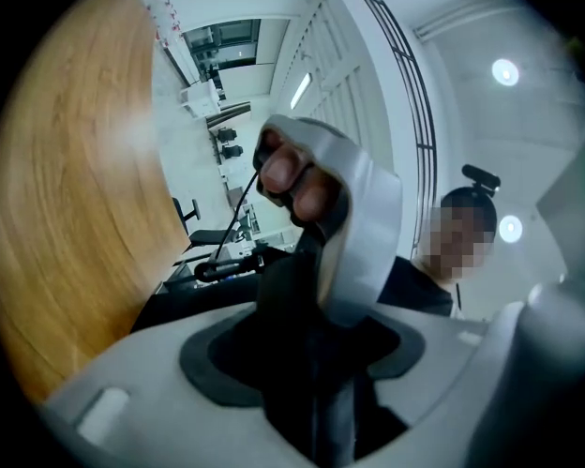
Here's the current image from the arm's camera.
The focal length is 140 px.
Depth of the spot at (308, 304) from the viewer? Tell me briefly.
Answer: Roughly 0.3 feet.
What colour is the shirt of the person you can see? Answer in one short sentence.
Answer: The person's shirt is black.
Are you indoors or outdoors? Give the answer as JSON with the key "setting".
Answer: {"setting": "indoors"}
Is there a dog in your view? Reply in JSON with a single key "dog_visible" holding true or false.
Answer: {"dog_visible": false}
What is the distance between the camera and point (245, 124)? Tell me briefly.
Answer: Roughly 13.7 feet from the viewpoint.
